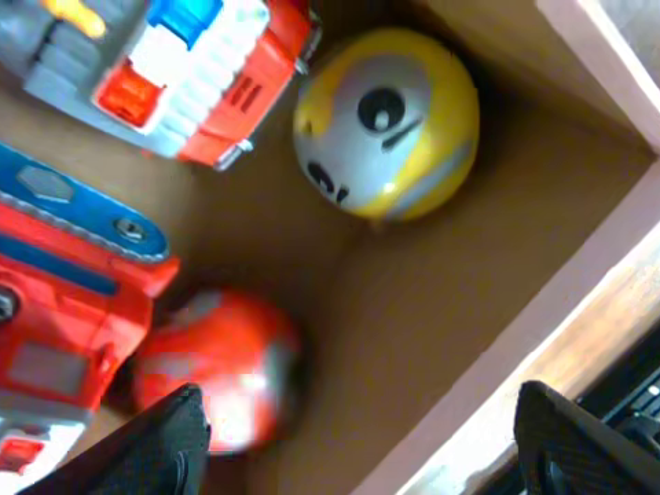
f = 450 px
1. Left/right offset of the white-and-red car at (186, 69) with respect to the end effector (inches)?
Lining my fingers up with the white-and-red car at (186, 69) takes a sideways move of 1.3 in left.
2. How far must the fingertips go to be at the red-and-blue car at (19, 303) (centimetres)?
From the fingertips, the distance to the red-and-blue car at (19, 303) comes to 9.0 cm.
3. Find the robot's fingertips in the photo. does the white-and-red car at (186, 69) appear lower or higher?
The white-and-red car at (186, 69) is higher in the photo.
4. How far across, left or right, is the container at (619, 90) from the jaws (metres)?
In the left-right direction, the container at (619, 90) is displaced from the claw by 0.049 m right.
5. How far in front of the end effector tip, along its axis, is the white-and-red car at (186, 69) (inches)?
To be level with the white-and-red car at (186, 69), the gripper must still advance 0.7 in.
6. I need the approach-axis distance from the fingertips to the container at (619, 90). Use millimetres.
Depth-wise, along the approach, the container at (619, 90) lies in front of the fingers by 18 mm.
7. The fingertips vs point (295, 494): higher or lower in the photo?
The fingertips are higher in the photo.
